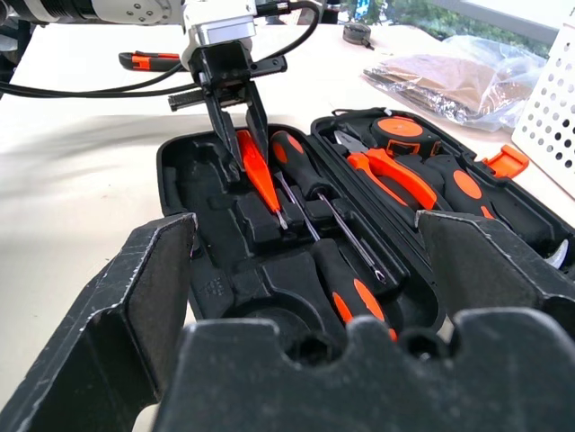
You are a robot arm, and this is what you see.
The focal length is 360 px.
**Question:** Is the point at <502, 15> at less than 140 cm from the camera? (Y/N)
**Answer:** Y

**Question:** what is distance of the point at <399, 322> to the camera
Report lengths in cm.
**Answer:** 22.1

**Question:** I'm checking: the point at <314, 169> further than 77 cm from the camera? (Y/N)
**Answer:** N

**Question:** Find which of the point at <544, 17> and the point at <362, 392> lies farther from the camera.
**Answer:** point at <544, 17>

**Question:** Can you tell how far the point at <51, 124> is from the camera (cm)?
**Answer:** 36.9

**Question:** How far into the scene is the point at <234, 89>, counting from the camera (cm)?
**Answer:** 30.9

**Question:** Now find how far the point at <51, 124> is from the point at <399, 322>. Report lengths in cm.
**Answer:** 38.5

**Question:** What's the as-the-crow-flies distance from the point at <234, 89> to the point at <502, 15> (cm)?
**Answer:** 67.8

